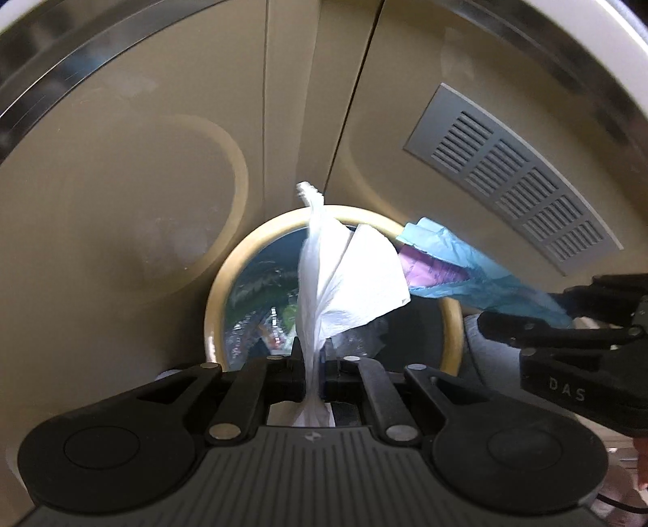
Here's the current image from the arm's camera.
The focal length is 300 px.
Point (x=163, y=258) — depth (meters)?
0.246 m
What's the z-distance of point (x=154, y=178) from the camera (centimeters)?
17.5 cm
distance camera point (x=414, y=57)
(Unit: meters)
0.189 m
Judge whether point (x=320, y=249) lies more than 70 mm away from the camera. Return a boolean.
true
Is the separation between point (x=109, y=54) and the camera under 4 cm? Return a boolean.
false
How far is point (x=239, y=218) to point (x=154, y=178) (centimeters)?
17.8 cm
